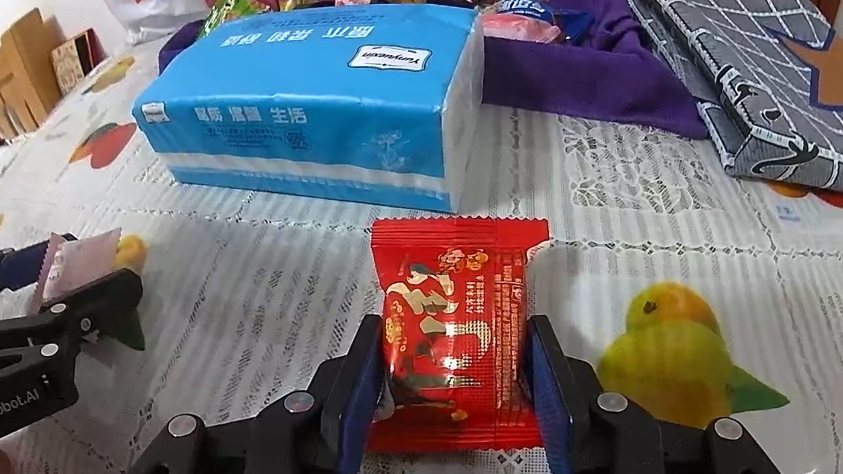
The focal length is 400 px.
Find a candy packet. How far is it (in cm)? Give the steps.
Location: (454, 335)
Edge pixels: (381, 333), (524, 335)
Size in pixels = √((524 − 381)² + (335 − 333)²) = 143 px
Real size ≈ 3.9 cm
Distance from the camera = focal length × real size ÷ size in pixels = 400 × 3.9 ÷ 143 = 10.9 cm
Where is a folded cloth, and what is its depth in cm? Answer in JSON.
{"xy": [772, 56], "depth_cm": 23.4}
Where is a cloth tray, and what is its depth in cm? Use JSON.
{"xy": [577, 75], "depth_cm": 18.7}
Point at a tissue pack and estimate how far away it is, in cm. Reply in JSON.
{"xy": [317, 107], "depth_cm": 12.4}
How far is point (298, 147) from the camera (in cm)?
14.1
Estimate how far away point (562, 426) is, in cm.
7.3
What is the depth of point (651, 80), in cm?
18.2
